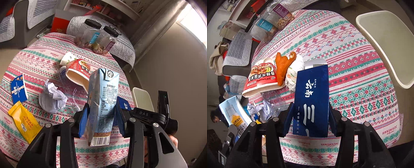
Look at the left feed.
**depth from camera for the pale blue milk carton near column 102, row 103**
10.3 cm

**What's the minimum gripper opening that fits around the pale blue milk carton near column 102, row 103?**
3.5 cm

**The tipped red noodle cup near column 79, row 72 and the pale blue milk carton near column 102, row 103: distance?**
11.0 cm

